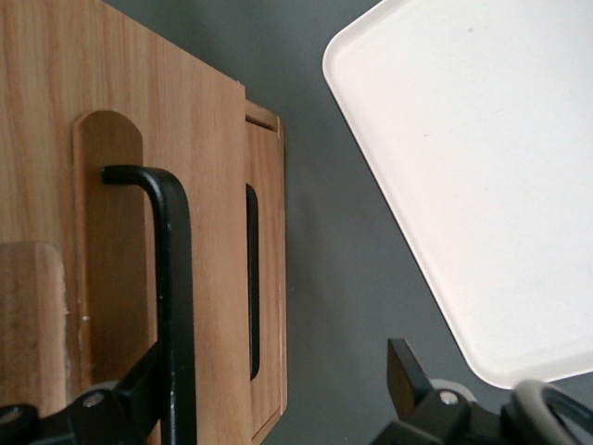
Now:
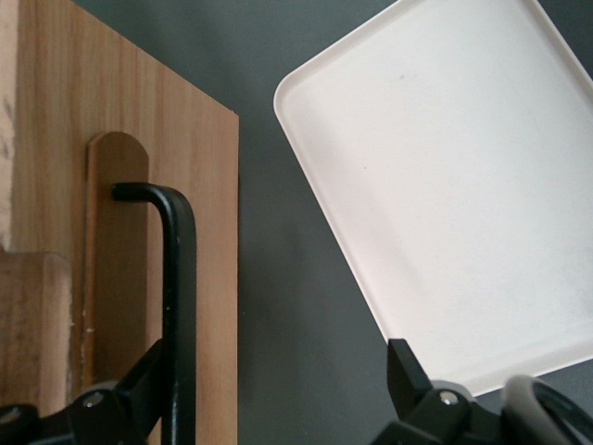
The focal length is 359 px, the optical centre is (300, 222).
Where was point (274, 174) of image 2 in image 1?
[324, 144]
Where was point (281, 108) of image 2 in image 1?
[330, 71]
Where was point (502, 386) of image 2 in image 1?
[579, 372]
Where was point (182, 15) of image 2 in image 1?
out of view
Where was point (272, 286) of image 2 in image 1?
[322, 262]
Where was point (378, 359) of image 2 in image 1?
[437, 339]
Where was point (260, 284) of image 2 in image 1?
[309, 260]
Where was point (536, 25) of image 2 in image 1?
out of view
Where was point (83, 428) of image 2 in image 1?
on the gripper
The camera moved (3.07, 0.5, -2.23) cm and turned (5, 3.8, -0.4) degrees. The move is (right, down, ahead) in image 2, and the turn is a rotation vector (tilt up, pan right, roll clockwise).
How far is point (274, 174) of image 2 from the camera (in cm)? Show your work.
Same point in image 1: (324, 144)
Lens distortion: small
With the camera's turn undone = (324, 144) rotated by (-5, -3.8, 0.4) degrees = (300, 177)
Shift in x = 300 - 274 = 26 px
Pixels from centre = 300 - 300 = 0 px
Depth = (focal length · move right - pixels from centre · move ahead) / shift = (359 · 3.07 - 0 · (-2.23)) / 26 = (1102.13 - 0) / 26 = 1102.13 / 26 = 42.4 cm
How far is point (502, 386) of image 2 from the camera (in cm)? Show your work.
Same point in image 1: (579, 372)
Lens distortion: small
With the camera's turn undone = (579, 372) rotated by (-5, -3.8, 0.4) degrees = (552, 404)
Shift in x = 552 - 502 = 50 px
Pixels from centre = 552 - 300 = 252 px
Depth = (focal length · move right - pixels from centre · move ahead) / shift = (359 · 3.07 - 252 · (-2.23)) / 50 = (1102.13 - (-561.96)) / 50 = 1664.09 / 50 = 33.3 cm
